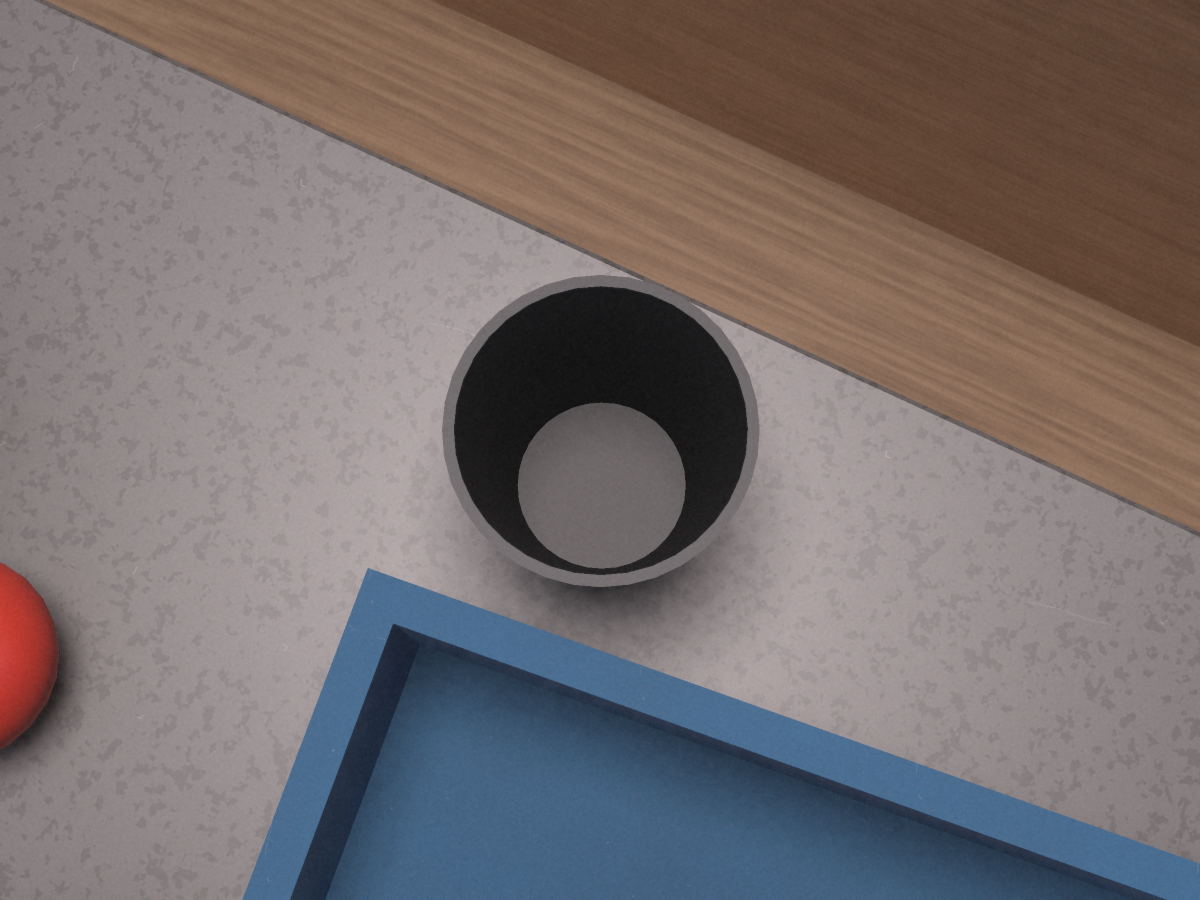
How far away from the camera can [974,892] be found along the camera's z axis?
55.1cm

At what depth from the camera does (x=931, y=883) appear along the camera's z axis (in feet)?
1.810

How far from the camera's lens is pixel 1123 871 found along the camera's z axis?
48.2 cm

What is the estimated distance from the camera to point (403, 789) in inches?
21.93

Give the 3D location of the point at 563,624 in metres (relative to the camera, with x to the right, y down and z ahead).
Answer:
(-0.011, 0.052, 0.568)

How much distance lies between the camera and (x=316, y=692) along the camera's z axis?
56.5cm

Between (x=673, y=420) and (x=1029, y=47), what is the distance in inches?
23.72

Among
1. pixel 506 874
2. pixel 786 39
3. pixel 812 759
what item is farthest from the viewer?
pixel 786 39

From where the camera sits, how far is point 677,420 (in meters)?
0.557

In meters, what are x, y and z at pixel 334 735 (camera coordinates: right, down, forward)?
(-0.068, 0.073, 0.489)

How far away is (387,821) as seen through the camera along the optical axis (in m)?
0.555

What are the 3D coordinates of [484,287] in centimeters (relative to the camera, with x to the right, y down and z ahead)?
(-3.6, -5.0, 58.7)

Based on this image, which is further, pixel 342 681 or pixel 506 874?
pixel 506 874

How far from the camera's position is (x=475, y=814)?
1.823 feet

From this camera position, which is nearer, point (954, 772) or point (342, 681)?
point (342, 681)

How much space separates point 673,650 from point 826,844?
72 millimetres

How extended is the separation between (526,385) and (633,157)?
2.989 feet

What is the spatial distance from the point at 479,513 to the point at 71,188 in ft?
0.661

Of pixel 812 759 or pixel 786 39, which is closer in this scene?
pixel 812 759

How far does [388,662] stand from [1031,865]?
198 mm

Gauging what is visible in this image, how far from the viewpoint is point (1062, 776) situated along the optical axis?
0.560m

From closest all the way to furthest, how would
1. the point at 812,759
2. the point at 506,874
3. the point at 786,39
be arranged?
1. the point at 812,759
2. the point at 506,874
3. the point at 786,39
